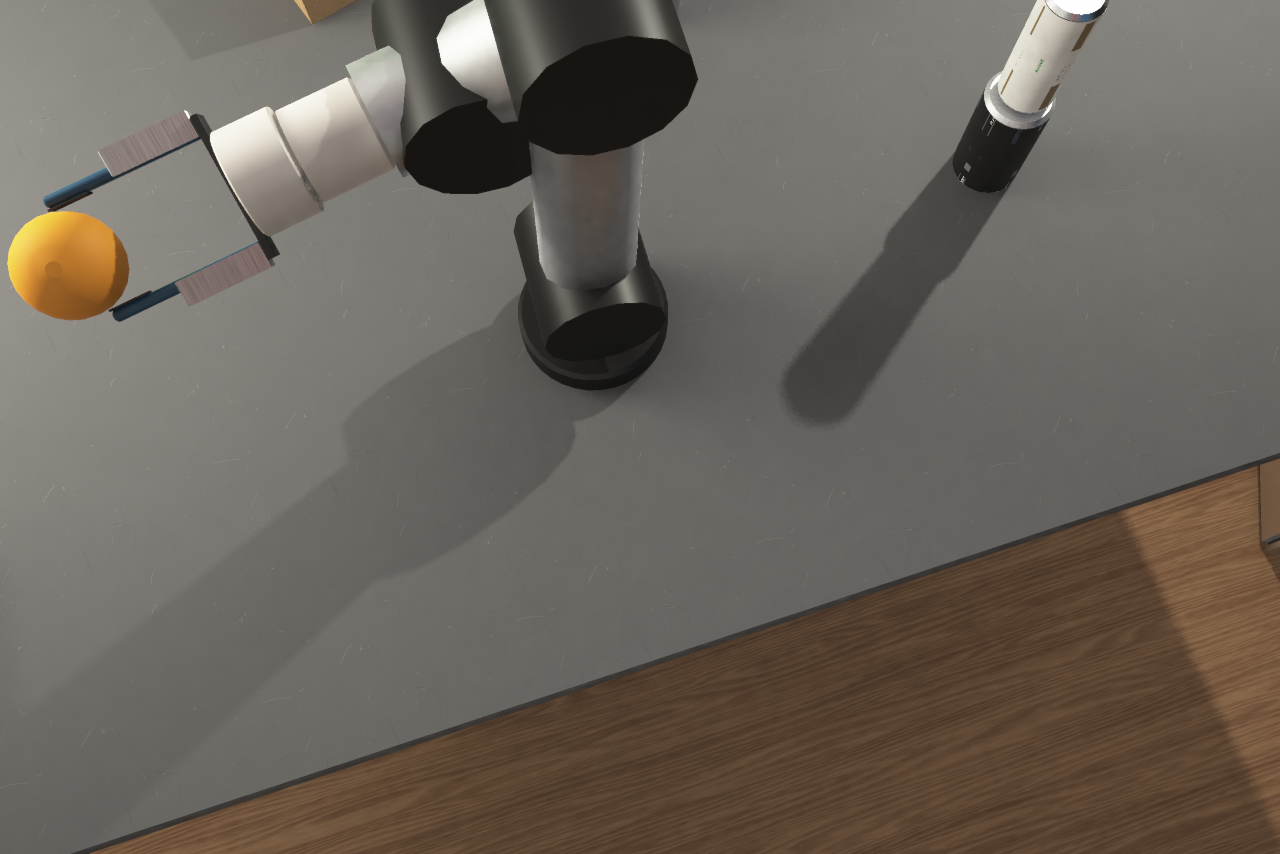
Tell me the distance from the camera to the can at [1047, 52].
The distance from the camera to the can at [1047, 52] is 93.6 cm.
What's the distance to the spot at pixel [594, 366] from the camera position?
Relative to the camera, the spot at pixel [594, 366] sits at a depth of 103.5 cm.
If you measured from the camera, would the spot at pixel [510, 179] or the spot at pixel [109, 321] be closer?
Of the spot at pixel [510, 179] and the spot at pixel [109, 321], the lower depth value goes to the spot at pixel [510, 179].
Quick one: depth of the spot at pixel [915, 495]?
Looking through the camera, the spot at pixel [915, 495] is about 102.9 cm away.
